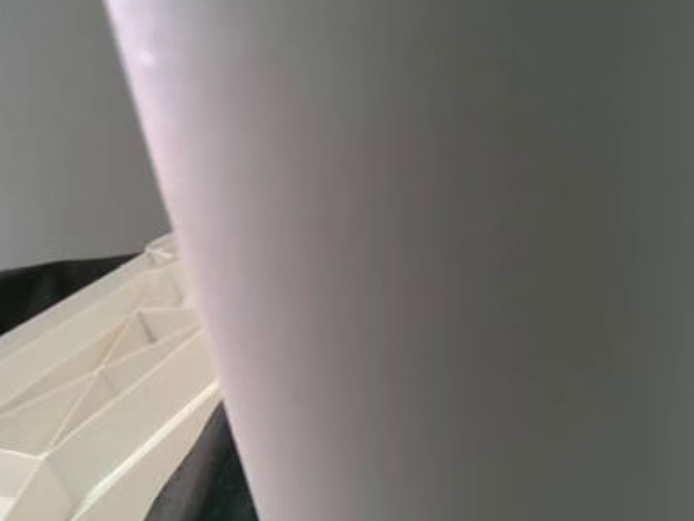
<question>For this image, determine the depth of the point at x=485, y=213. Measure in centimeters. Tell me briefly.</question>
<answer>4.9 centimetres.</answer>
<question>For this image, determine the depth of the point at x=455, y=11. Measure in centimeters. Tell me briefly.</question>
<answer>4.4 centimetres.</answer>
<question>For this image, determine the depth of the point at x=352, y=312. Measure in centimeters. Tell me briefly.</question>
<answer>5.4 centimetres.</answer>
